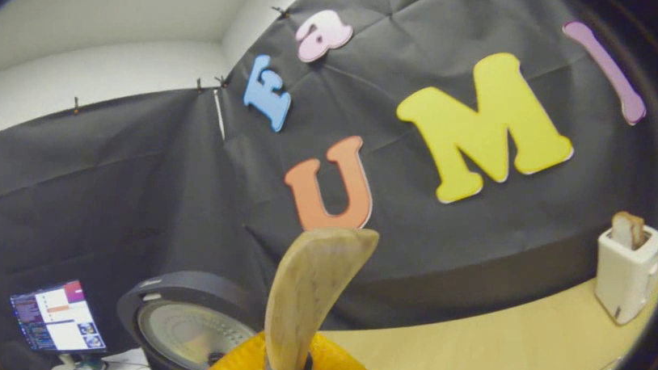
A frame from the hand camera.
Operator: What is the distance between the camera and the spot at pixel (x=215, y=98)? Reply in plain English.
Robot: The spot at pixel (x=215, y=98) sits 53.0 inches from the camera.
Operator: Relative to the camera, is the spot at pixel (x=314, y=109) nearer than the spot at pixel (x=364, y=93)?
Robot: no
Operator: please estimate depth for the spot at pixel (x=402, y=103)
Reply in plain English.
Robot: The spot at pixel (x=402, y=103) appears at a camera distance of 27.6 inches.
